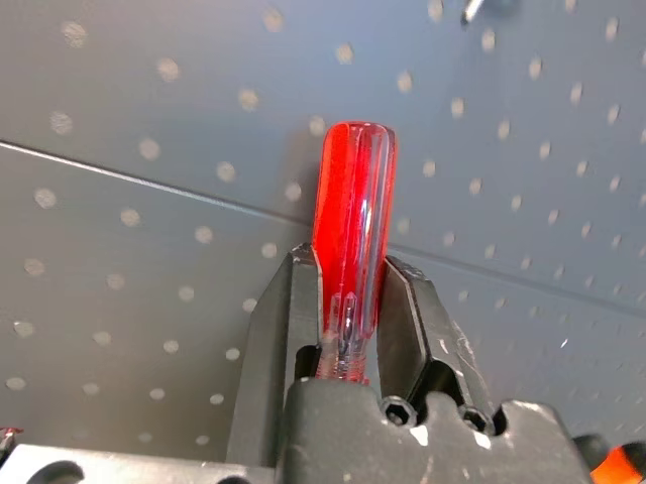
For the log: distance between the screwdriver at (352, 222) and point (307, 239)?
0.037 m

Which one is more in the foreground, the screwdriver at (352, 222) or point (485, 90)?
The screwdriver at (352, 222)

Report the depth value at point (253, 88).
0.121 m

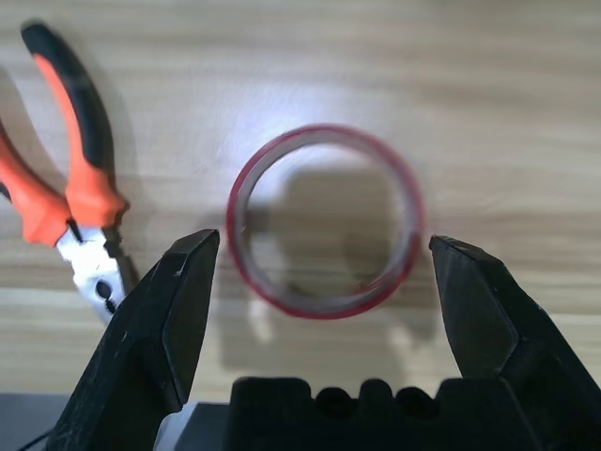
For the log: distance between point (332, 41) and point (39, 267)?
0.186 m

Report the depth value at point (332, 41).
0.182 m

